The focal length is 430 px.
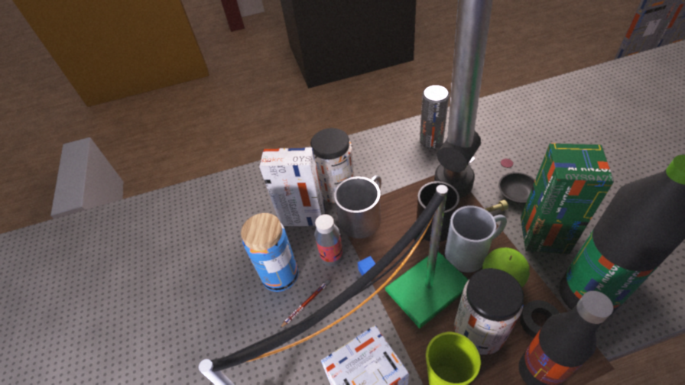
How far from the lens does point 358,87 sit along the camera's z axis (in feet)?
8.418

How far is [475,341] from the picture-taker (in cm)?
62.0

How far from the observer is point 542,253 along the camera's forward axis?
75.3 centimetres

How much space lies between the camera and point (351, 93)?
8.318 ft

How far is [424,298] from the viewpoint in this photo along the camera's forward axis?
0.704 m

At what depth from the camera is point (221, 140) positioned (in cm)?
237.5

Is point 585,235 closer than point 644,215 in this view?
No

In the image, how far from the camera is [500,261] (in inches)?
26.73

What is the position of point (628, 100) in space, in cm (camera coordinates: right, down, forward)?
(65.6, -21.2, 97.9)

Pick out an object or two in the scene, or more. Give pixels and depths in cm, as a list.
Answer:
- bottle (630, 237): 51.9 cm
- mug (358, 200): 84.6 cm
- jar (270, 251): 65.1 cm

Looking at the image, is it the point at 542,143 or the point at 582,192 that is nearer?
the point at 582,192

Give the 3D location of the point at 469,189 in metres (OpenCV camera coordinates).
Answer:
(0.247, -0.005, 0.834)

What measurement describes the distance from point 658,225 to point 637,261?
6.8 centimetres

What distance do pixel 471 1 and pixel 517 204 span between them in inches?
16.38

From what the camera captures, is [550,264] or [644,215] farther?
[550,264]

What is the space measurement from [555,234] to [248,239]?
501 millimetres

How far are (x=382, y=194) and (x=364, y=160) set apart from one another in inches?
4.07

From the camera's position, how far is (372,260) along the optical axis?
74.6 cm
